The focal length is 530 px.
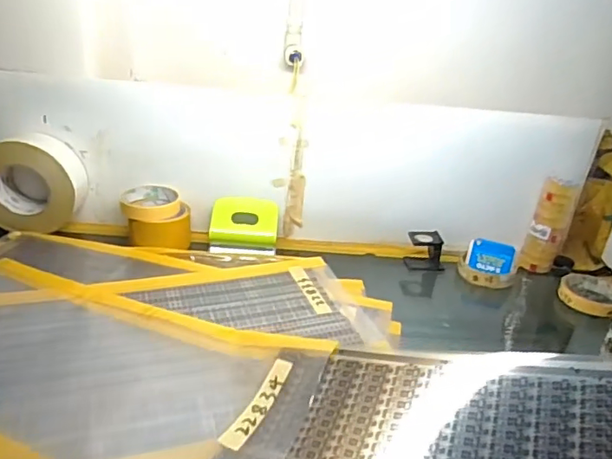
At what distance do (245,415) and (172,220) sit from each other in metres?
0.397

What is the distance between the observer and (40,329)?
585 millimetres

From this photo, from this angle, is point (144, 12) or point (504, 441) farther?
point (144, 12)

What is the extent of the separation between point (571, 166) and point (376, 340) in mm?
494

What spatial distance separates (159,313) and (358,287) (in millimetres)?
268

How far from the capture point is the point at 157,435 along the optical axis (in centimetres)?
46.9

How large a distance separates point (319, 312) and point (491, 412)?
0.945 ft

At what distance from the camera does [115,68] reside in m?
0.932

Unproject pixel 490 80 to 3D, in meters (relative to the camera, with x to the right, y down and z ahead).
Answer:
(0.361, -0.291, 1.043)

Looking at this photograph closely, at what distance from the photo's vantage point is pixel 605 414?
1.196ft

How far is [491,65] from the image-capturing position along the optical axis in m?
1.033

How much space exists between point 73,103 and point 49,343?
0.375 metres

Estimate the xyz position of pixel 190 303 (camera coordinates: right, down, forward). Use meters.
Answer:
(-0.143, 0.092, 0.658)

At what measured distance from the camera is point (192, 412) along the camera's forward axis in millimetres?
490

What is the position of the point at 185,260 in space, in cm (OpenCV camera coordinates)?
(-17.2, 4.4, 75.5)

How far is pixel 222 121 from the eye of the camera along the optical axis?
802 mm

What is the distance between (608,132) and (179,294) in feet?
2.340

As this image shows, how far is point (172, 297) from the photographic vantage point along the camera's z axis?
664mm

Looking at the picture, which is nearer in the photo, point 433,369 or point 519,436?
point 519,436

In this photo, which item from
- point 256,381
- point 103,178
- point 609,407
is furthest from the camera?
point 103,178

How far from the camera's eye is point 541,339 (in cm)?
99.9

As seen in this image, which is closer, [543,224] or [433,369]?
[433,369]

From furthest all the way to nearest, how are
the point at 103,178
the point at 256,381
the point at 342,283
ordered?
the point at 103,178 → the point at 342,283 → the point at 256,381
